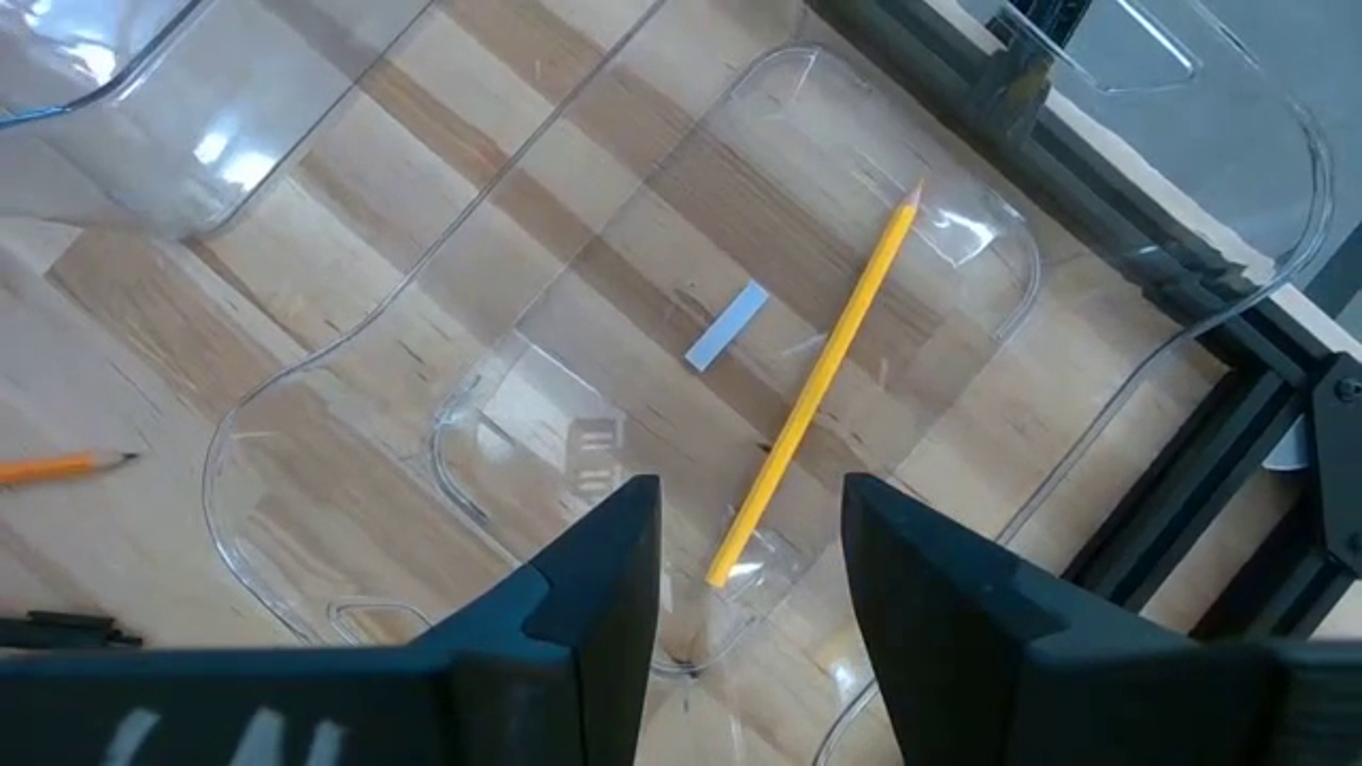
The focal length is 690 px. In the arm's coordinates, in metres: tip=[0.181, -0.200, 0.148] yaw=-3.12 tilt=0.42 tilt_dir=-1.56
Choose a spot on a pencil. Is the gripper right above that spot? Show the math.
Pencil: pixel (901, 222)
Where the gripper would land: (720, 456)
Gap right in the image ≈ 0.070 m
Gap up in the image ≈ 0.094 m
Image right, in the arm's axes = (cos(yaw), sin(yaw)) = (cos(-3.12), sin(-3.12)) = (-1.000, -0.022)
Image up, in the arm's axes = (-sin(yaw), cos(yaw)) = (0.022, -1.000)
Move = gap right × image right + gap up × image up = 0.070 × (-1.000, -0.022) + 0.094 × (0.022, -1.000) = (-0.068, -0.096) m
Goal = tip + move = (0.181, -0.200) + (-0.068, -0.096) = (0.113, -0.296) m
Length of the move = √((-0.068)² + (-0.096)²) = 0.118 m
Lined up (within 0.02 m)? 0.118 ≥ 0.02, so no
